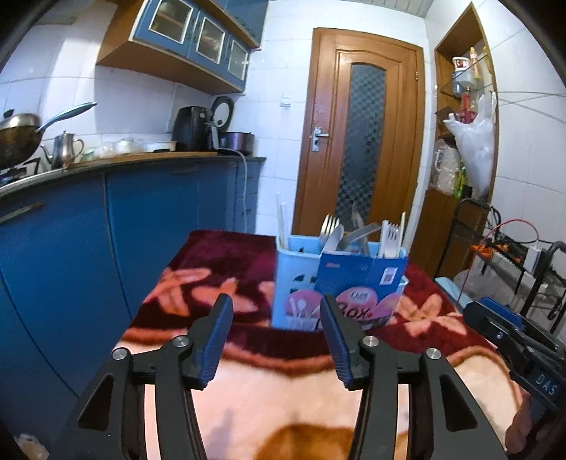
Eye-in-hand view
Q1. Depth ordering question: the surface at <315, 270> in front of the surface at <367, 92> relative to the camera?
A1. yes

Q2. What depth would a depth sensor at the camera report for the surface at <174, 249>, in cm? Round it. Number only.
A2. 84

Q3. Give the depth of the surface at <259, 368> relative to the camera. Measure in cm. Round it. Number only.
A3. 21

Q4. How far is the surface at <268, 134> from where the picture was taken, in cm? Round it. Number only.
A4. 149

Q5. I'd like to know which is nearer the camera: the surface at <291, 109> or the surface at <223, 202>.
A5. surface at <223, 202>

Q6. What's the distance between the surface at <367, 92> and the surface at <174, 249>, in cm? Round it. Number only.
A6. 154

